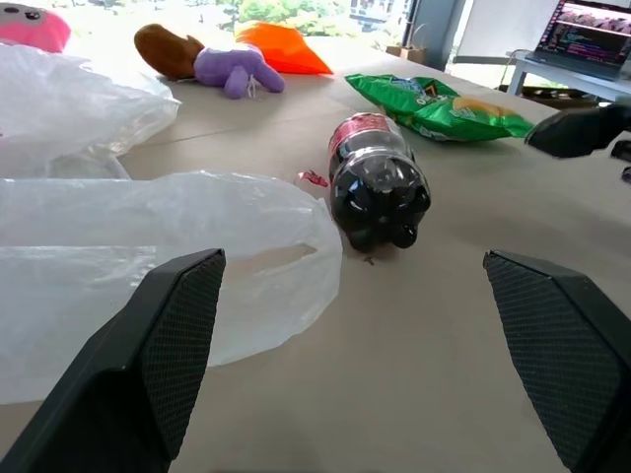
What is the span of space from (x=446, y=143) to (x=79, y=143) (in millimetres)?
360

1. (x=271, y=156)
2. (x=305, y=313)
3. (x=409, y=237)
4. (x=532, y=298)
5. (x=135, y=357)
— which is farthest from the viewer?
(x=271, y=156)

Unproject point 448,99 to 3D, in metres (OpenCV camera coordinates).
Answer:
(0.143, -0.152, 0.421)

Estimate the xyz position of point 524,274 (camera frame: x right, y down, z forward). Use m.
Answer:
(0.046, 0.008, 0.086)

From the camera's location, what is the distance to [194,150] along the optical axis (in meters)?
0.33

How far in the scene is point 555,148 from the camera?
0.27m

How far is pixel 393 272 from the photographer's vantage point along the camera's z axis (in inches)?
9.23

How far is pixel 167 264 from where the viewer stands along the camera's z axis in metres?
0.08

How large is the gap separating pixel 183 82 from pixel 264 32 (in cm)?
17.2

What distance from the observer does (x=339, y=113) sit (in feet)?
1.57

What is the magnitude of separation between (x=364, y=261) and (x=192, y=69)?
39.5cm

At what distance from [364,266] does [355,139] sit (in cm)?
9.5

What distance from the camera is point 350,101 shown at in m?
0.52

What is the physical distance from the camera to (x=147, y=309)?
0.220 ft

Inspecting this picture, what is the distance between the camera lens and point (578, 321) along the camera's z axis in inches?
2.68

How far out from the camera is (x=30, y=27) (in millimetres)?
436

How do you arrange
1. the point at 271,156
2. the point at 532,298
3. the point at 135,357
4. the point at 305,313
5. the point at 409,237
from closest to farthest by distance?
1. the point at 135,357
2. the point at 532,298
3. the point at 305,313
4. the point at 409,237
5. the point at 271,156

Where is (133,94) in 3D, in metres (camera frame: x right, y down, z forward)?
(-0.146, -0.116, 0.310)

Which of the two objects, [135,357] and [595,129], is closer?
[135,357]

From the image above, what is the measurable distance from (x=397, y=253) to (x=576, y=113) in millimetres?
156

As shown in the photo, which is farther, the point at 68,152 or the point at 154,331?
the point at 68,152

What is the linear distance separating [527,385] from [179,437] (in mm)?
72
